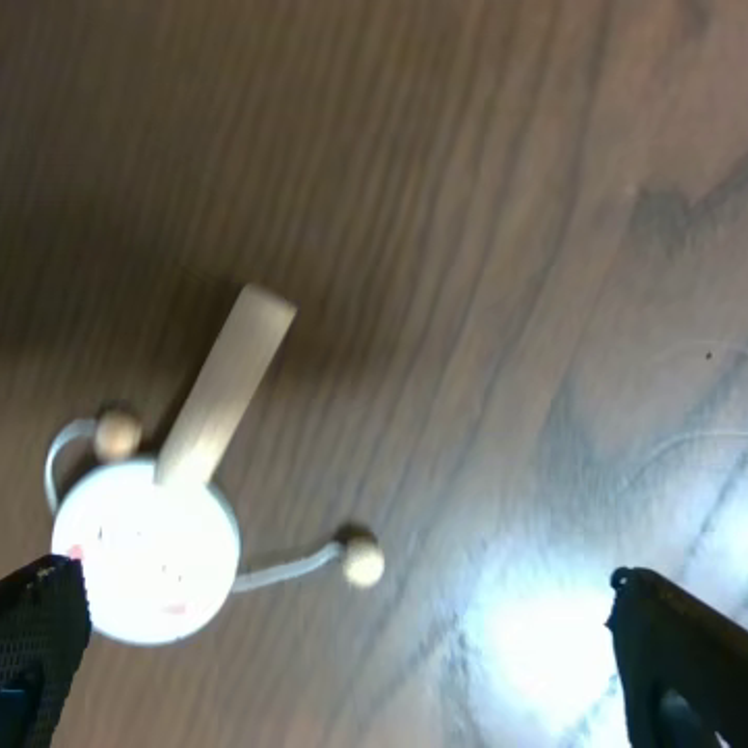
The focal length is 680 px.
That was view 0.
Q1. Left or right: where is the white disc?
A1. left

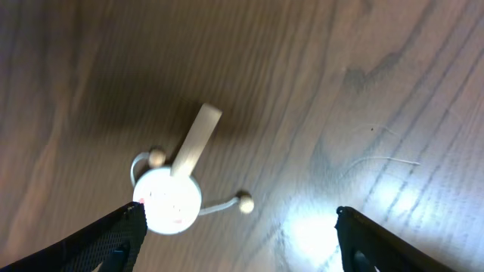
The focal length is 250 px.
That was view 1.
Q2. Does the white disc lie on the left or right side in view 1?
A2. left

